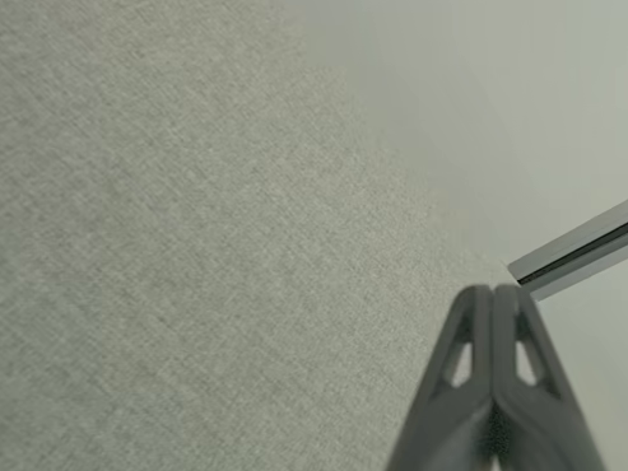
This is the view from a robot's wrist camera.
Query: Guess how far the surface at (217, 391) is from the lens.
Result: 8.4 in
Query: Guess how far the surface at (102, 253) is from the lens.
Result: 8.4 in
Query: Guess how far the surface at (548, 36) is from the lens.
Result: 25.2 in
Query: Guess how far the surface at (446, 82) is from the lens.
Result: 27.9 in
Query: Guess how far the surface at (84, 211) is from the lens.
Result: 8.5 in
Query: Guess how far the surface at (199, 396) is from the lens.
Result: 8.2 in
